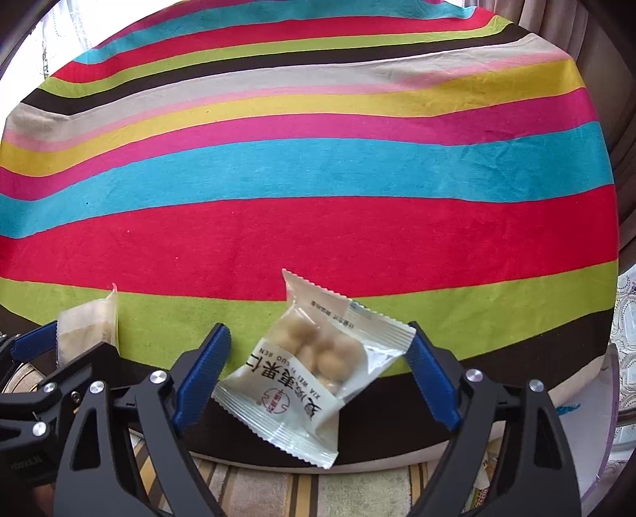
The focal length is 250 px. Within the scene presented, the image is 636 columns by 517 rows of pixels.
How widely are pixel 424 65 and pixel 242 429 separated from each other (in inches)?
14.81

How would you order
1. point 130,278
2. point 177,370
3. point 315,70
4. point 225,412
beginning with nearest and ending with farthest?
1. point 177,370
2. point 225,412
3. point 130,278
4. point 315,70

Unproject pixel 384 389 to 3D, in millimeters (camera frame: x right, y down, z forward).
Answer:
(33, 62, 106)

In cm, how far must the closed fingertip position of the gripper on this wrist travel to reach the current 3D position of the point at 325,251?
4.3

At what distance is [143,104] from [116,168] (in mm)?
135

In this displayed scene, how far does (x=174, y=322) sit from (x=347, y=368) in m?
0.097

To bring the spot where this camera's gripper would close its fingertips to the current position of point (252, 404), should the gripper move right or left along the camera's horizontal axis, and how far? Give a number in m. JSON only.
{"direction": "left", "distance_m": 0.030}

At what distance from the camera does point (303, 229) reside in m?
0.145

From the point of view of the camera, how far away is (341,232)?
14.4cm

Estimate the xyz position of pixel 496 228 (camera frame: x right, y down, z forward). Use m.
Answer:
(0.134, -0.025, 0.146)

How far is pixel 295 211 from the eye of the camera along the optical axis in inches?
5.92

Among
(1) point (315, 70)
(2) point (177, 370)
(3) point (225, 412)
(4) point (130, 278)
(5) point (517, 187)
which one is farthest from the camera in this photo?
(1) point (315, 70)

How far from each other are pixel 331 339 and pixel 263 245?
7.0cm

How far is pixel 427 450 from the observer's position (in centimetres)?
8.9

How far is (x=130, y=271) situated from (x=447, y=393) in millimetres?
187

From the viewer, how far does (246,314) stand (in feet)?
0.401

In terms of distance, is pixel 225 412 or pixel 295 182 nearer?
pixel 225 412

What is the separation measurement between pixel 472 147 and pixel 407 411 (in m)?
0.221

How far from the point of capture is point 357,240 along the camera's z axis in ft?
0.464

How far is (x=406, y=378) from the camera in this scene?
0.354 ft

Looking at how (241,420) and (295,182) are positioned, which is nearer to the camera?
(241,420)

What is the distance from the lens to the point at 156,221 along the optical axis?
0.149m

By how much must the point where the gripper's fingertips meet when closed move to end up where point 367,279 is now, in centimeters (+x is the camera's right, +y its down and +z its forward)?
(2.6, -2.7, 0.2)

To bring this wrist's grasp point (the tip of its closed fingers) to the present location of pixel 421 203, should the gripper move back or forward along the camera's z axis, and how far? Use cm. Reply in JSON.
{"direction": "forward", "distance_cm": 2.5}

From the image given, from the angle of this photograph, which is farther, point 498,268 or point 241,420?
point 498,268

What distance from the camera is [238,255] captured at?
137 millimetres

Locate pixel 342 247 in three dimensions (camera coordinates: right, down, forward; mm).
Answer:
(14, -8, 139)
